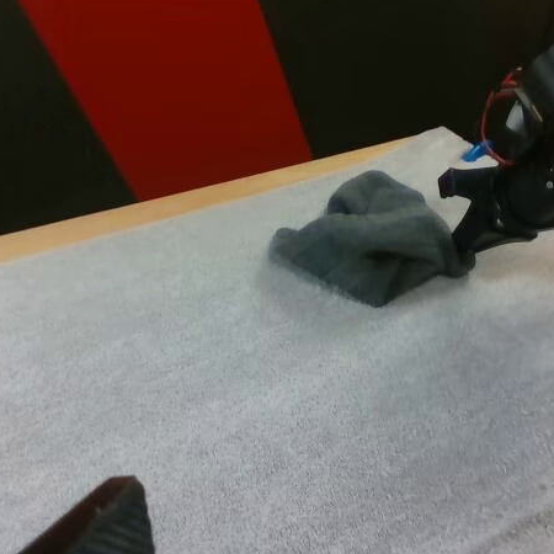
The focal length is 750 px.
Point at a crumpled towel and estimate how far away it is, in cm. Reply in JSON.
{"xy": [374, 236], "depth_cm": 64.5}
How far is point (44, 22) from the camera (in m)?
0.908
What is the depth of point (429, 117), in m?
1.368
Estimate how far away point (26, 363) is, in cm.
55.1
